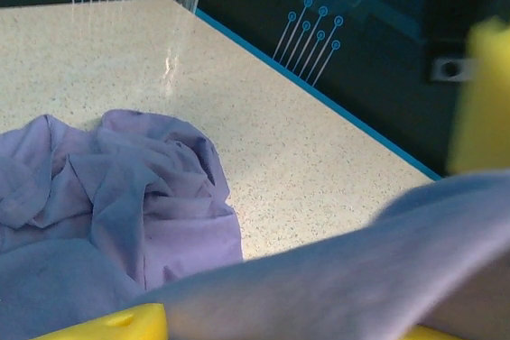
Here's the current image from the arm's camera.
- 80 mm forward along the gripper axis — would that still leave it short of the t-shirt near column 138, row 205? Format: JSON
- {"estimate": true}
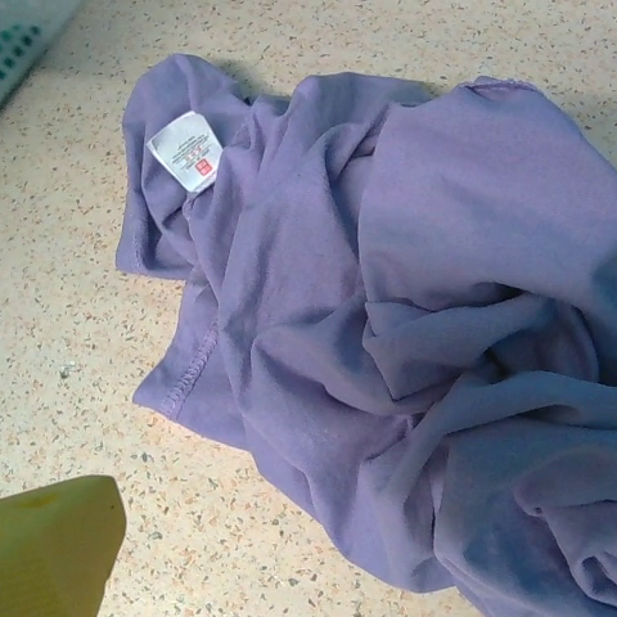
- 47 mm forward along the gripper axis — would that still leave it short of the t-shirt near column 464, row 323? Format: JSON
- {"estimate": true}
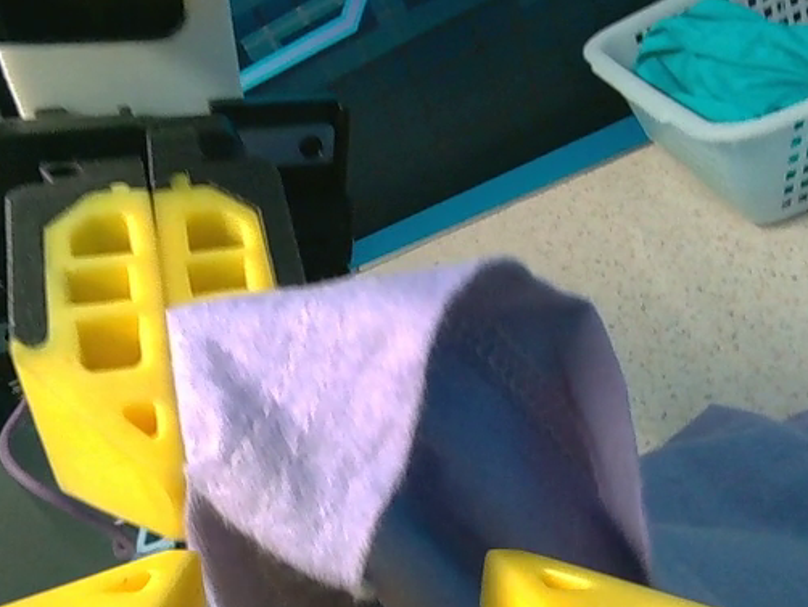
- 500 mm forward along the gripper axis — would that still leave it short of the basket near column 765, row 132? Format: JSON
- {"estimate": false}
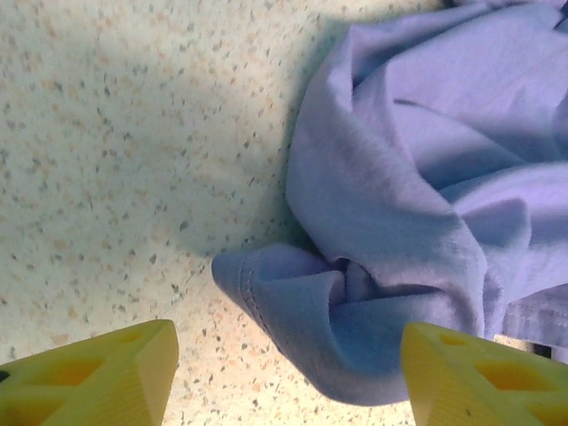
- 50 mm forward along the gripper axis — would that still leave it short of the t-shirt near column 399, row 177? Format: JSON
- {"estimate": true}
